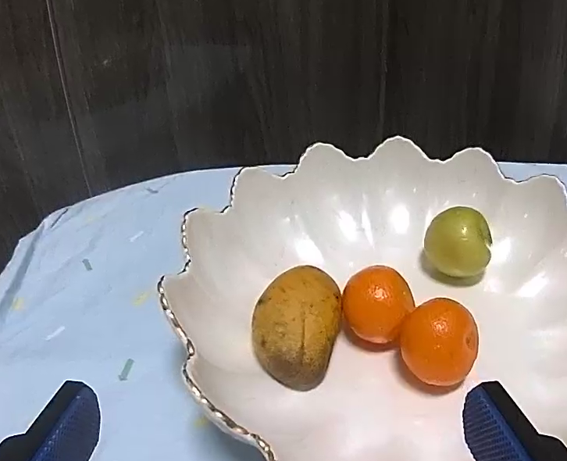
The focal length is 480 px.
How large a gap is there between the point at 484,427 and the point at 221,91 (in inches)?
19.46

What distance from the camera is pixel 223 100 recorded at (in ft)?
1.764

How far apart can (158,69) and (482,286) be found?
0.374m

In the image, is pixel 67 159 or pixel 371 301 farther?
pixel 67 159

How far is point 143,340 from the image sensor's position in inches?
11.43

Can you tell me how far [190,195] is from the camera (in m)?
0.432

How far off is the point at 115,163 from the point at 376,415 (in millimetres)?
383

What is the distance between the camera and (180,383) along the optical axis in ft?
0.866

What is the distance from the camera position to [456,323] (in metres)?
0.235

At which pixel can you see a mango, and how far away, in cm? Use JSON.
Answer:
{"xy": [297, 326], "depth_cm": 25.1}

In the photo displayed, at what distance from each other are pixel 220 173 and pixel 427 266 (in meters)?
0.227

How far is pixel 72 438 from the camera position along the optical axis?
0.089 metres

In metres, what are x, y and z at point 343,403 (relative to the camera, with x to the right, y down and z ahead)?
(0.032, 0.093, 0.245)

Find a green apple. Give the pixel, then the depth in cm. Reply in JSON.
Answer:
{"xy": [458, 241], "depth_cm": 29.2}

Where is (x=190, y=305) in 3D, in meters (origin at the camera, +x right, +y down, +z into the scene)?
(-0.048, 0.038, 0.241)

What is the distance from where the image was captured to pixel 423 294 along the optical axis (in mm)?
312

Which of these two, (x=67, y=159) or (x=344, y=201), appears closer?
(x=344, y=201)

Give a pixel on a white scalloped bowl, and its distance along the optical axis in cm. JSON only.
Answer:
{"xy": [559, 332], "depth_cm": 26.5}

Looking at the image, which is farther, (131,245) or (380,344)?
(131,245)

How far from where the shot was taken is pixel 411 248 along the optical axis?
13.55 inches
